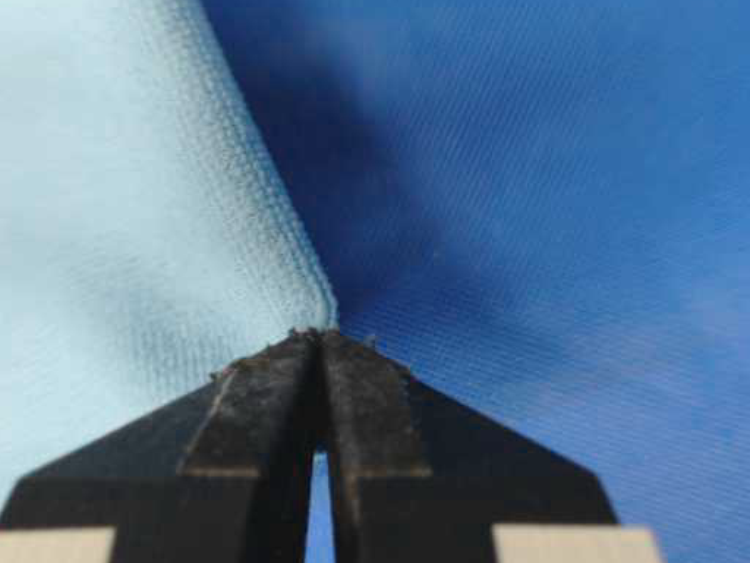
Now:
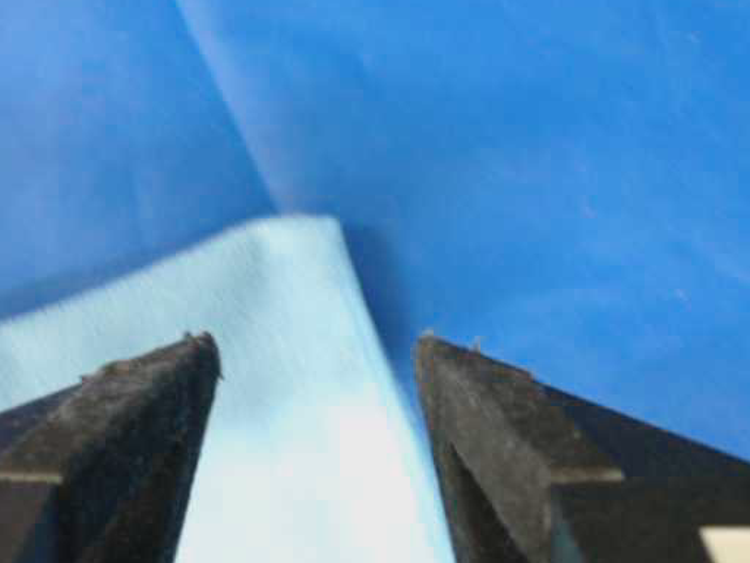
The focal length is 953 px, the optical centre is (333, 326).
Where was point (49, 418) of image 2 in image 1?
on the gripper
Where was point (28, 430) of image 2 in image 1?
on the gripper
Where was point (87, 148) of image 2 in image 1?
out of view
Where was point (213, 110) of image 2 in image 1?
out of view
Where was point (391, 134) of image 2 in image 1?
out of view
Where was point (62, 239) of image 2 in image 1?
out of view
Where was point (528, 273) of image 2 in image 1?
out of view
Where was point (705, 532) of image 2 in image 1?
on the gripper
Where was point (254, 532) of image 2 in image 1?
out of view
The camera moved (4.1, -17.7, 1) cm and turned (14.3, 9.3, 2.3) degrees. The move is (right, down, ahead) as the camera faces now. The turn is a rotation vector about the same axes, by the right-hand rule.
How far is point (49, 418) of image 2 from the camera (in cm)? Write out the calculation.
Same point in image 1: it moves with the camera, so can't triangulate
Estimated depth ≈ 10.3 cm
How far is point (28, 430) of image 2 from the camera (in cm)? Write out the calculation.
Same point in image 1: it moves with the camera, so can't triangulate
Estimated depth ≈ 9.9 cm
